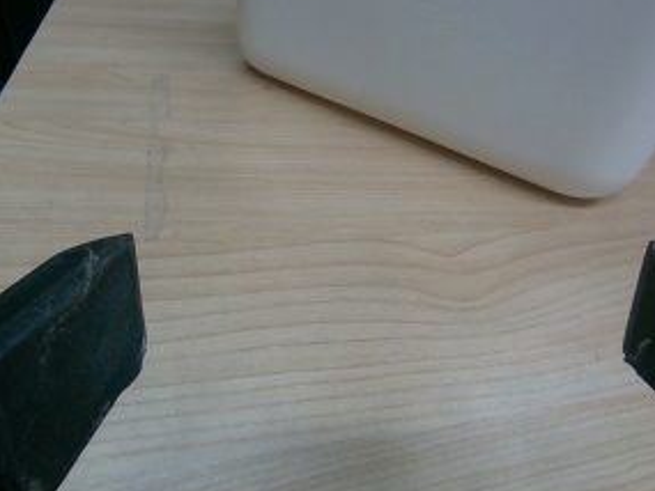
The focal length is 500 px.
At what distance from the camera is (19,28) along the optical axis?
47.46 inches

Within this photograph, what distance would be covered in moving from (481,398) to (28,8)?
142.1 cm

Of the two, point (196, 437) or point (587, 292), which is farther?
point (587, 292)

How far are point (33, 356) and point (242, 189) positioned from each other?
171 mm

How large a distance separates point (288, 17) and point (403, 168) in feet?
0.331

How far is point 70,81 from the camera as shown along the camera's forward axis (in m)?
0.285

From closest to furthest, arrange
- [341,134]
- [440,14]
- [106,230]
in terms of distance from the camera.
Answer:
[106,230]
[440,14]
[341,134]

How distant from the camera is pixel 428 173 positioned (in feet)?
0.839

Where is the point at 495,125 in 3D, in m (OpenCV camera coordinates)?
(0.080, -0.057, 0.235)

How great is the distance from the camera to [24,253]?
0.184 metres

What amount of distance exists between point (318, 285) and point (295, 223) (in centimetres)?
3.7

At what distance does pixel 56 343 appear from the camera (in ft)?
0.218

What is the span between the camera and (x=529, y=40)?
0.673 ft

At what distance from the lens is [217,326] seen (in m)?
0.170

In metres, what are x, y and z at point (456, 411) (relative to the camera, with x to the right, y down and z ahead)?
(0.041, 0.053, 0.157)

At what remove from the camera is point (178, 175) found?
23.0 centimetres

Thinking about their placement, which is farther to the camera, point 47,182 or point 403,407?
point 47,182

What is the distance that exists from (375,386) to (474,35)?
156 mm

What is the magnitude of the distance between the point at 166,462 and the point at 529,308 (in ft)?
0.459

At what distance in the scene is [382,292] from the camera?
0.626ft

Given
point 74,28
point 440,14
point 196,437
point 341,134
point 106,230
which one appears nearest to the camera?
point 196,437

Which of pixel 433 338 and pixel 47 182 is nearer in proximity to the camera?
pixel 433 338

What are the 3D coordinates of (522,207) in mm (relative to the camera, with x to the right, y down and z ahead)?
(97, -19, 244)
